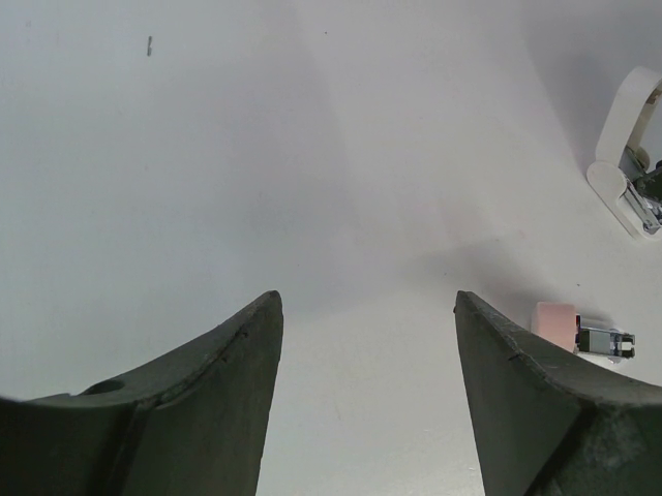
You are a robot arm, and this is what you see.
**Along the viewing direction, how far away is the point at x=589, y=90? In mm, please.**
The range from the camera to the point at x=589, y=90 is 288 millimeters.

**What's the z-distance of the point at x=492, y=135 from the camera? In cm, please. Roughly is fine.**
The range from the camera to the point at x=492, y=135 is 27 centimeters.

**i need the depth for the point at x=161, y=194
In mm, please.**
Relative to the camera, the point at x=161, y=194 sits at a depth of 244 millimeters.

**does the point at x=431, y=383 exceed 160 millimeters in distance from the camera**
Yes

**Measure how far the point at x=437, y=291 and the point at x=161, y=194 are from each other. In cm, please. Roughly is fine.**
A string stretched from the point at x=437, y=291 to the point at x=161, y=194 would measure 16 centimeters.

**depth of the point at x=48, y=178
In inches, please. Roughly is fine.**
The distance from the camera to the point at x=48, y=178 is 9 inches.

